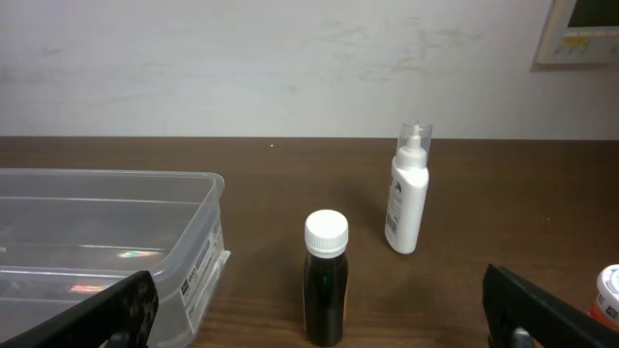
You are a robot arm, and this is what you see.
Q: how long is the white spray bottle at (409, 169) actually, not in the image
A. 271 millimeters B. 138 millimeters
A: B.
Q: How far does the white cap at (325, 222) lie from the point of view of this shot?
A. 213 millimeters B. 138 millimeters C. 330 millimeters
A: A.
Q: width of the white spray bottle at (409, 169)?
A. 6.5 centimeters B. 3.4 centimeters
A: B.
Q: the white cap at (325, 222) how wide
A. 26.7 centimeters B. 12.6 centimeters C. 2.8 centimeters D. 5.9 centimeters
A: C.
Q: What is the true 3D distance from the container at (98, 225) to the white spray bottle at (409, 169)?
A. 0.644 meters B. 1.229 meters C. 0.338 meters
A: C.
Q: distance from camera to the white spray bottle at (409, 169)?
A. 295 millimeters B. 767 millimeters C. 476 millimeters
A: A.
